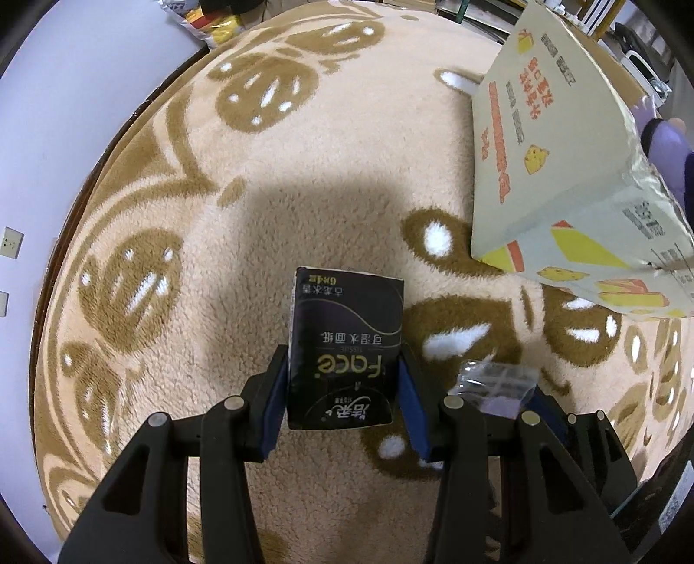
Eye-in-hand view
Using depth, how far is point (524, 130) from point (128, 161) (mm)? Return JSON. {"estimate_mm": 282}
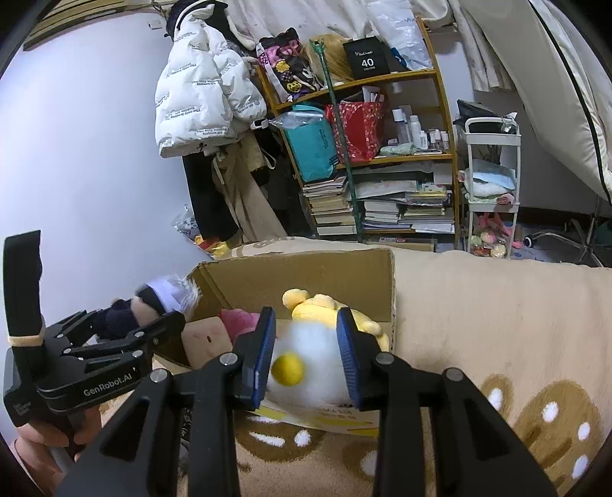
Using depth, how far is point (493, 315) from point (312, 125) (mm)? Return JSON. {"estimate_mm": 845}
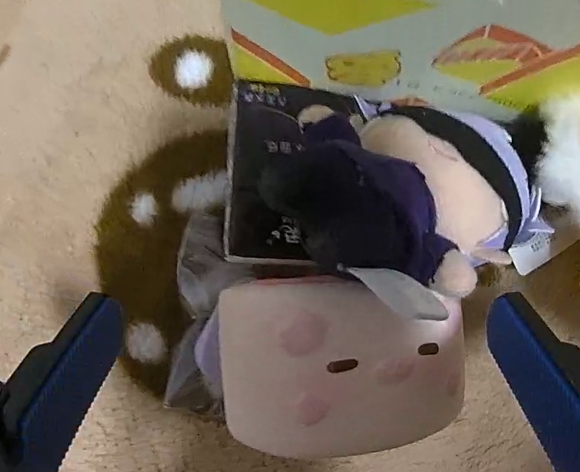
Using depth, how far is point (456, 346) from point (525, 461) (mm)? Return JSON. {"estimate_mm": 98}
